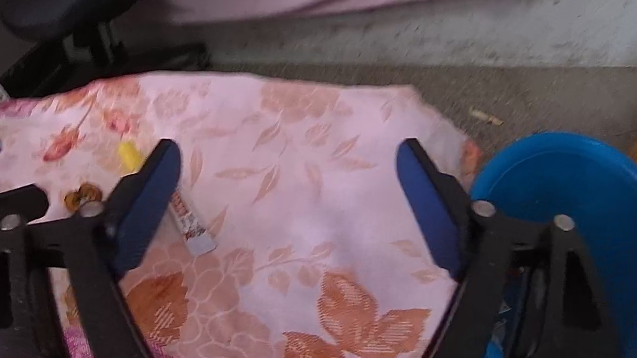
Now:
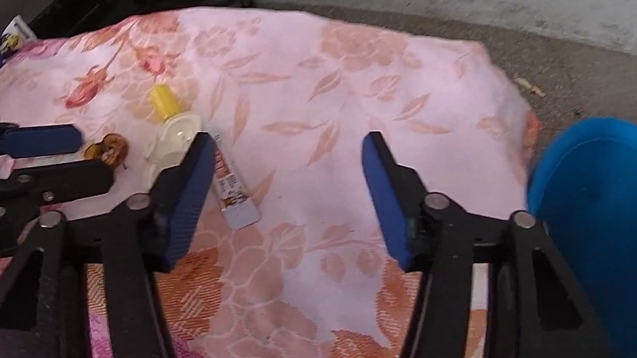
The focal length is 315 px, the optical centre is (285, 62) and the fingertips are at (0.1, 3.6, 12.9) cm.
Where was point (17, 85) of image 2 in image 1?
out of view
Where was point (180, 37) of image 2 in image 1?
[141, 100]
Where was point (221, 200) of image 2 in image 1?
[183, 234]
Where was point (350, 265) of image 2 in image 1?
[293, 279]
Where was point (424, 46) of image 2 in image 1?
[354, 96]
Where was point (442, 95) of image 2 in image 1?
[369, 136]
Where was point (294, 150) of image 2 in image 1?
[242, 191]
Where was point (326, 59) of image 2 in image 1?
[266, 114]
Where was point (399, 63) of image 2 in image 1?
[331, 112]
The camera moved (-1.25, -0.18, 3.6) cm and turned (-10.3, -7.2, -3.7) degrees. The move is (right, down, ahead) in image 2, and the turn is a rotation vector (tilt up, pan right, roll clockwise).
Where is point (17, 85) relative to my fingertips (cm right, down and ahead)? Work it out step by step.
In image 1: out of view, so can't triangulate
Depth by eye ≈ 20.3 cm
Right of the camera ≈ -23.8 cm
Down from the camera ≈ 2.1 cm
From the fingertips = (right, down, depth) - fingertips = (-23.8, 2.1, 20.3) - (0.1, 3.6, 12.9) = (-23.9, -1.5, 7.4) cm
Between the fingers? no
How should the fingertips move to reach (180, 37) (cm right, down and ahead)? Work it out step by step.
In image 1: (141, 100)
Lens distortion: small
Corrected for the turn = (141, 100) rotated by (10.3, 7.2, 3.7) degrees = (187, 35)
Shift in x = 187 - 180 = 7 px, too small to triangulate
Depth by eye ≈ 24.7 cm
Right of the camera ≈ -8.5 cm
Down from the camera ≈ -2.1 cm
From the fingertips = (right, down, depth) - fingertips = (-8.5, -2.1, 24.7) - (0.1, 3.6, 12.9) = (-8.6, -5.7, 11.8) cm
Between the fingers? no
